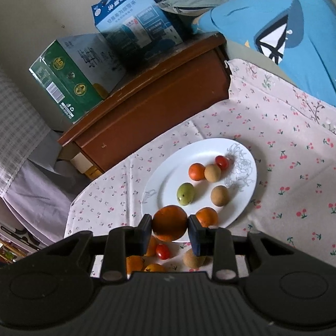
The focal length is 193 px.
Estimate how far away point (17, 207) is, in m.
0.583
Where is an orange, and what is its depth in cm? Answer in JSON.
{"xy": [170, 223], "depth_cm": 13.5}
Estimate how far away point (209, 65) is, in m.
0.393
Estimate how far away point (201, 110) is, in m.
0.467
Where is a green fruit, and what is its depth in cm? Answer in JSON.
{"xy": [185, 194], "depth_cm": 28.6}
